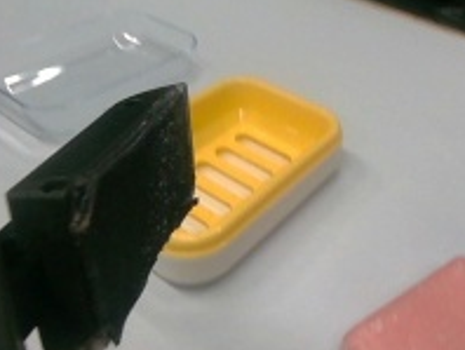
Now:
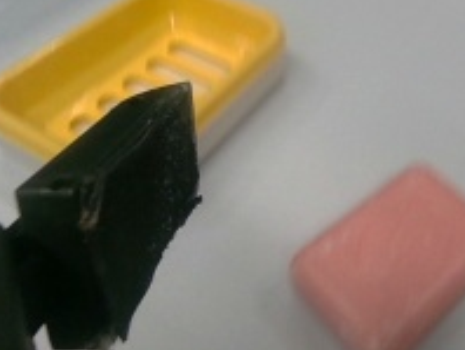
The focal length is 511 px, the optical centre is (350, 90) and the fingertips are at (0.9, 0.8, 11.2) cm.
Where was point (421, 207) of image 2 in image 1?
out of view
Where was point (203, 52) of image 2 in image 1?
[267, 143]
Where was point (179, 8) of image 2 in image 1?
[247, 103]
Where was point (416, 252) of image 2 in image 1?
[464, 337]
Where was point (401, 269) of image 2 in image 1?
out of view
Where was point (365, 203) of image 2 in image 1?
[414, 288]
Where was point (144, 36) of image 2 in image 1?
[215, 126]
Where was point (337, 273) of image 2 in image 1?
out of view
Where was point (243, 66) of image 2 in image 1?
[302, 157]
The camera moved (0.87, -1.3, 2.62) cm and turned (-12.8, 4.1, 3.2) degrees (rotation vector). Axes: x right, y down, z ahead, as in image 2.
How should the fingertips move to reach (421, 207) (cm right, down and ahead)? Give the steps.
In image 1: out of view, so can't triangulate
Depth ≈ 20.8 cm
Right of the camera = (x − centre x) × depth / focal length = (421 − 350) × 20.8 / 511 = 2.9 cm
Down from the camera = (y − centre y) × depth / focal length = (207 − 90) × 20.8 / 511 = 4.8 cm
Offset = (right, down, depth) − fingertips = (2.9, 4.8, 20.8) − (0.9, 0.8, 11.2) = (2.0, 4.0, 9.6) cm
Between the fingers? no
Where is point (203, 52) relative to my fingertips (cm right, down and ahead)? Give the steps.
In image 1: (267, 143)
Lens distortion: small
With the camera's turn undone = (267, 143) rotated by (12.8, -4.1, -3.2) degrees = (229, 34)
Shift in x = 229 − 203 = 26 px
Pixels from centre = 229 − 350 = -121 px
Depth = (focal length × move right − pixels from centre × move ahead) / shift = (511 × 0.87 − (-121) × 2.62) / 26 = (444.57 − (-317.02)) / 26 = 761.59 / 26 = 29.3 cm
Right of the camera = (x − centre x) × depth / focal length = (203 − 350) × 29.3 / 511 = -8.4 cm
Down from the camera = (y − centre y) × depth / focal length = (52 − 90) × 29.3 / 511 = -2.2 cm
Offset = (right, down, depth) − fingertips = (-8.4, -2.2, 29.3) − (0.9, 0.8, 11.2) = (-9.3, -3.0, 18.1) cm
Between the fingers? no
